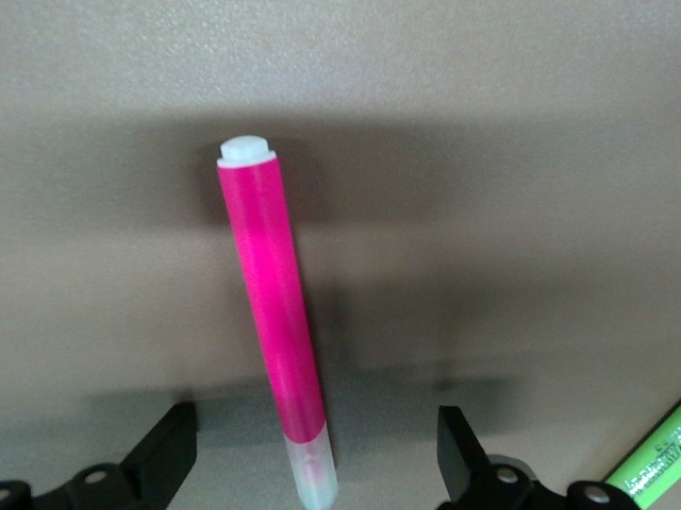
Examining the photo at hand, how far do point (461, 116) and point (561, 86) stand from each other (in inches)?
1.12

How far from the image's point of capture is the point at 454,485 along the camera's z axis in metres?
0.123

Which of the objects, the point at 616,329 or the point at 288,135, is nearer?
the point at 288,135

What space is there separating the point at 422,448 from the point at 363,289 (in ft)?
0.253

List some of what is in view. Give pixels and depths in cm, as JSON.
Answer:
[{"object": "pink marker", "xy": [273, 339], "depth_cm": 12.3}]

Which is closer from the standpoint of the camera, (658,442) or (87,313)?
(87,313)

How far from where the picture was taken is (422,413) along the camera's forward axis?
15.6 cm

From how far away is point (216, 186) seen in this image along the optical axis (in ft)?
0.374

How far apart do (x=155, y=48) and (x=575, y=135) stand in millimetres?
114

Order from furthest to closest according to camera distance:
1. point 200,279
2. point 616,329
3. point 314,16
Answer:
point 616,329, point 200,279, point 314,16

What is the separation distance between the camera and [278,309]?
118 mm

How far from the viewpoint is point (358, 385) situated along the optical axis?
0.147 meters

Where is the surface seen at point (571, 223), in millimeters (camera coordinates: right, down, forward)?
(72, -11, 129)

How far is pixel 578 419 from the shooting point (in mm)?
165

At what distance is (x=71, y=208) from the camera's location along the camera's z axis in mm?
111

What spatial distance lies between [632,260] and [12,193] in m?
0.188

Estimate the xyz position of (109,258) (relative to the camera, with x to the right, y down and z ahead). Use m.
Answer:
(-0.067, 0.000, 0.118)

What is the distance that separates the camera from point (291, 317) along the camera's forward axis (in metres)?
0.121
